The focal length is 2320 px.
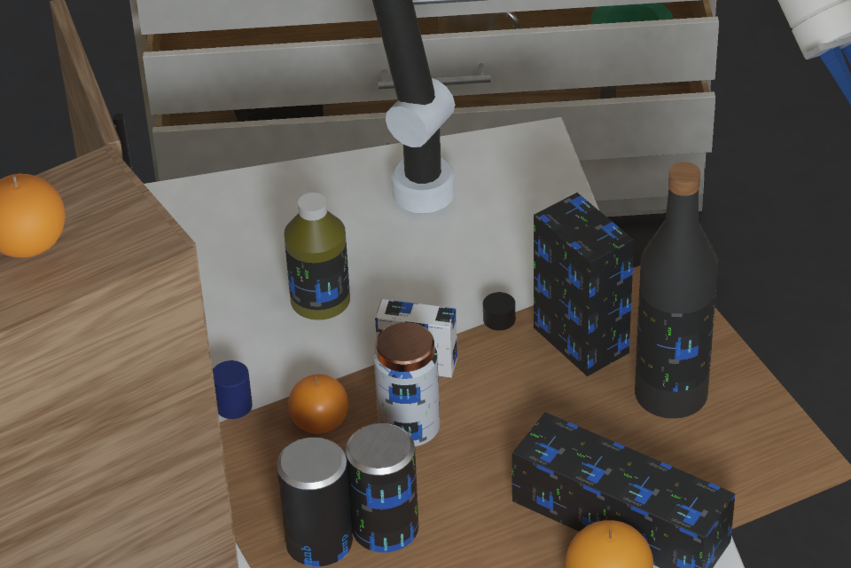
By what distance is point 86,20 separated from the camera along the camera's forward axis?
13.237ft

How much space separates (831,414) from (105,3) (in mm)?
1531

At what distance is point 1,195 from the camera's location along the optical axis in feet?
6.30

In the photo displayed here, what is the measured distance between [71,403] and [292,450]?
0.931ft

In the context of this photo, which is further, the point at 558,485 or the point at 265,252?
the point at 265,252

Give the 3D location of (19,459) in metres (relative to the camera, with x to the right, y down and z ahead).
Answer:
(-0.349, 0.150, 1.991)

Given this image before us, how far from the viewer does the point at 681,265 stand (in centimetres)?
224.9

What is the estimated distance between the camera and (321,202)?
243.2 cm

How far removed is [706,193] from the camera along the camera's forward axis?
11.992ft

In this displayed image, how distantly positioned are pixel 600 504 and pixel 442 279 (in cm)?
41.3

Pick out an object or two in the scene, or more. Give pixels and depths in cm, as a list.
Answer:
- bottle (316, 260): 244.7 cm
- can (315, 501): 218.4 cm

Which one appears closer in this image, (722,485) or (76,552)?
(76,552)

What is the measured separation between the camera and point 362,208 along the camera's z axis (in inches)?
103.84

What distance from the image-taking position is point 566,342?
2435mm

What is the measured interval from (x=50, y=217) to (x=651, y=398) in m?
0.72

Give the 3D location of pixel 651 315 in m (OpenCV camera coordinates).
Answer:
(0.224, 0.031, 2.299)

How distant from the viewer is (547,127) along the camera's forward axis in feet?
8.96

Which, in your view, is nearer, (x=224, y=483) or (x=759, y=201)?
(x=224, y=483)
